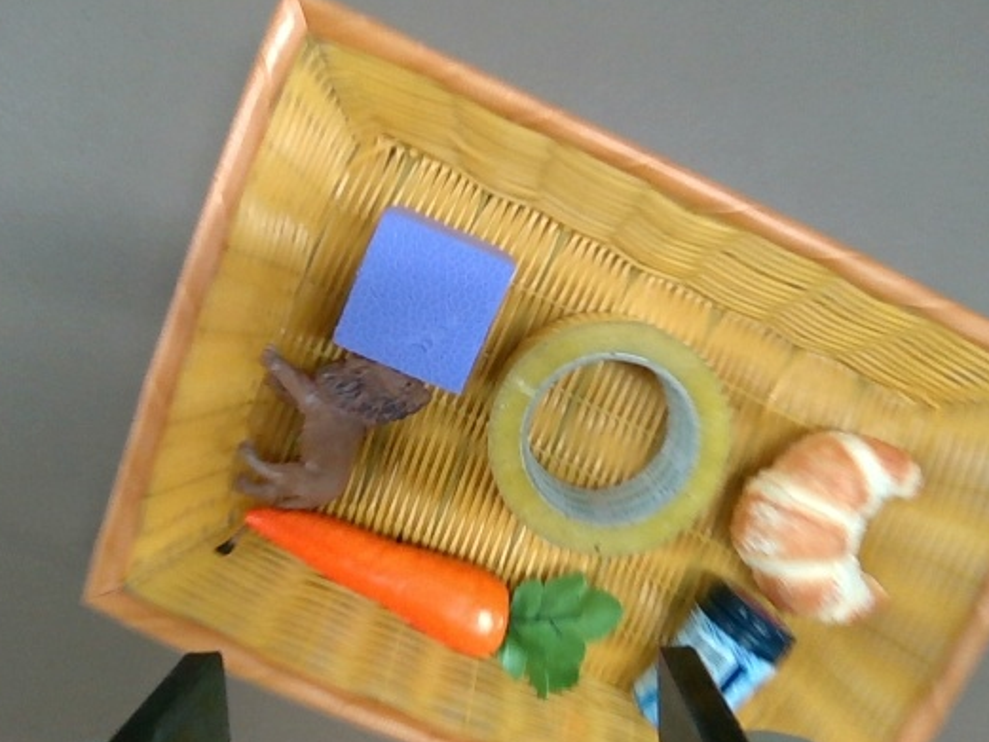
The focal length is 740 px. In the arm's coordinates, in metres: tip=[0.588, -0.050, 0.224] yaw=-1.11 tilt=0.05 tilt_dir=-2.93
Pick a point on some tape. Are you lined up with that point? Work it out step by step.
Tape: pixel (612, 433)
Going straight down, the gripper lands at: (471, 439)
Gap right in the picture ≈ 0.073 m
Gap up in the picture ≈ 0.002 m
Picture right, in the arm's axes = (cos(yaw), sin(yaw)) = (cos(-1.11), sin(-1.11)) = (0.445, -0.896)
Picture up, in the arm's axes = (-sin(yaw), cos(yaw)) = (0.896, 0.445)
Move = gap right * picture right + gap up * picture up = 0.073 * (0.445, -0.896) + 0.002 * (0.896, 0.445) = (0.034, -0.065) m
Target = tip + move = (0.588, -0.050) + (0.034, -0.065) = (0.622, -0.115) m
Distance to move = sqrt(0.034^2 + (-0.065)^2) = 0.073 m
Lined up (within 0.02 m)? 0.073 >= 0.02, so no
